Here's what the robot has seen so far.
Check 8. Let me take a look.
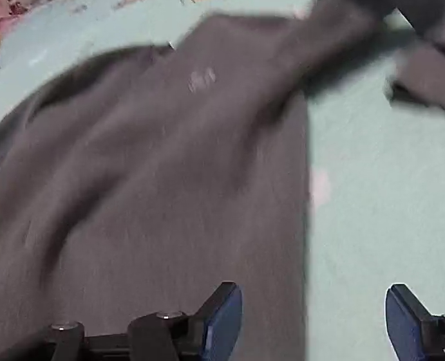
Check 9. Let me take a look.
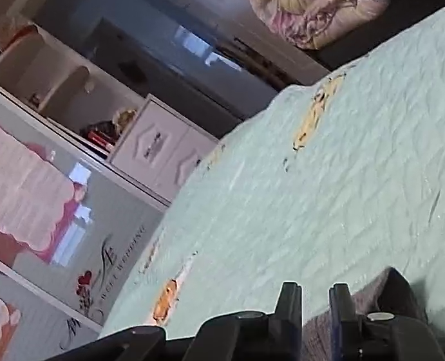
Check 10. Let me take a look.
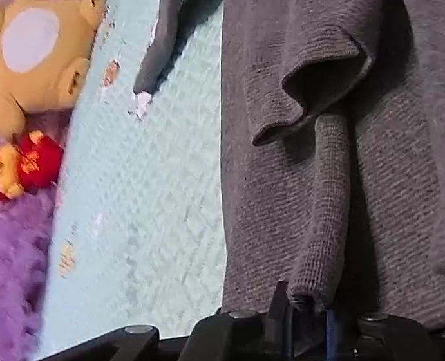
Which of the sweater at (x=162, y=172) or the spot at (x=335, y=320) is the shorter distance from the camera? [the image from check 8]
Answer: I'd say the spot at (x=335, y=320).
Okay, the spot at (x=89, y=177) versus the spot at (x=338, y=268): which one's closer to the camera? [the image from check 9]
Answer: It looks like the spot at (x=338, y=268) is nearer.
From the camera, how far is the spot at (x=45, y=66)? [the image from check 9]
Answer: It's roughly 258.8 cm from the lens.
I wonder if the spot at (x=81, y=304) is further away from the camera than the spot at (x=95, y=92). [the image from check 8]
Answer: No
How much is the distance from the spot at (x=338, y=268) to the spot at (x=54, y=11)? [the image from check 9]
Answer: Close to 327.2 cm.
